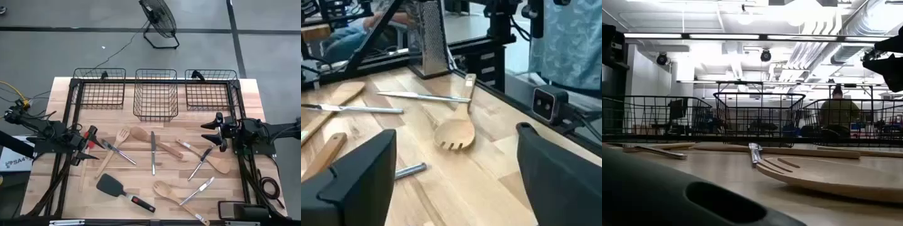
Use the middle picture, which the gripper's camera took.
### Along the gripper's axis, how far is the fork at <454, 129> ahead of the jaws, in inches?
12.6 inches

